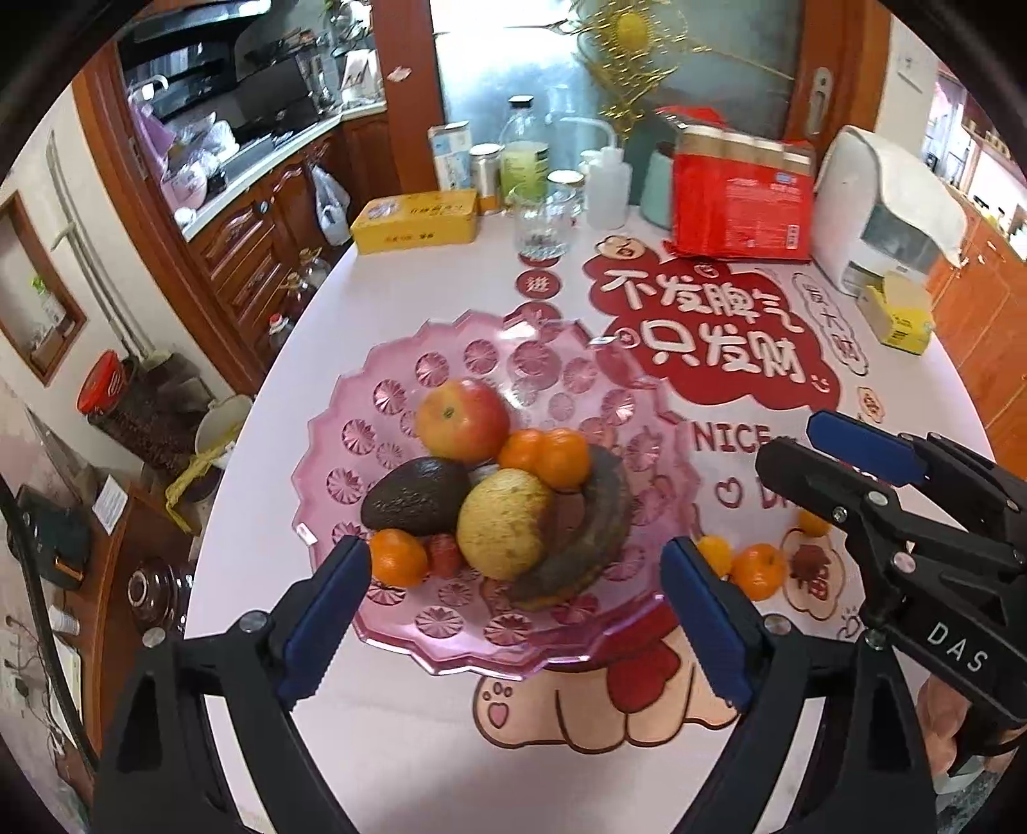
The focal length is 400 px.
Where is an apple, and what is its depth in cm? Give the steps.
Pixel: (463, 421)
Opposite edges: (414, 423), (510, 423)
Apparent size = 510 - 414 = 96 px
True size ≈ 7.1 cm
Distance from the camera = focal length * true size / apparent size = 400 * 7.1 / 96 = 29.6 cm
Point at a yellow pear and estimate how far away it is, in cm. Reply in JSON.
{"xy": [508, 523], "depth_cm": 22.9}
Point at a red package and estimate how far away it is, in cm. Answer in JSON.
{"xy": [739, 206], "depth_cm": 41.3}
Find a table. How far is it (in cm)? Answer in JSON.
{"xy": [386, 719], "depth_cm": 21.9}
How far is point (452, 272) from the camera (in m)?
0.478
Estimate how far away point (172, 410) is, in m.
0.945
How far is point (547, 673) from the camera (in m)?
0.238
